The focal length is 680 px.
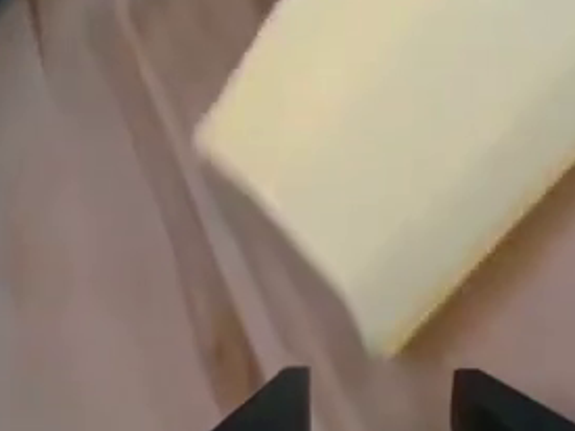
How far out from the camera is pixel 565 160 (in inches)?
4.33

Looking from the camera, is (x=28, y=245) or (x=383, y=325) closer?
(x=383, y=325)

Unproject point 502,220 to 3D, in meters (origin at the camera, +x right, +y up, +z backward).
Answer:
(0.037, -0.001, -0.113)

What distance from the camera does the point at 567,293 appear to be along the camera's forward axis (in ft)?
0.350

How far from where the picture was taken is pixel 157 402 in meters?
0.167

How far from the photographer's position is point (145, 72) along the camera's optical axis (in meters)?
0.220

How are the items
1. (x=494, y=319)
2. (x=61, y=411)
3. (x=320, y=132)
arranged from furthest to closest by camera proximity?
(x=61, y=411) > (x=320, y=132) > (x=494, y=319)

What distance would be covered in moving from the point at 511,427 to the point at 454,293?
0.045 meters

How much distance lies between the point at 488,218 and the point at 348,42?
5.3cm

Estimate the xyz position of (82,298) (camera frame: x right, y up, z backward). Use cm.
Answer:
(-6.1, -2.5, -20.4)

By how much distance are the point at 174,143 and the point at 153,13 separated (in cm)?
5.5

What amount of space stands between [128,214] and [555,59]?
12.9 cm

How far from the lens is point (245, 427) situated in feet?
0.261

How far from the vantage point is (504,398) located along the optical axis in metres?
0.088

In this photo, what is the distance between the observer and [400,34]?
13.8 centimetres

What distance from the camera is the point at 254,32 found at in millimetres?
187

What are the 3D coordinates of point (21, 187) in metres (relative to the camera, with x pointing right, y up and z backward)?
(-0.097, 0.010, -0.256)

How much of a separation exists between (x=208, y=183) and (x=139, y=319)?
0.041m

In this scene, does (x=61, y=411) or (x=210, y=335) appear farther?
(x=61, y=411)

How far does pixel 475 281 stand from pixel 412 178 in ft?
0.072

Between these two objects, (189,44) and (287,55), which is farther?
(189,44)

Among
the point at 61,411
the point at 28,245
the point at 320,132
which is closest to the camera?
the point at 320,132

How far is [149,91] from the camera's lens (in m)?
0.214
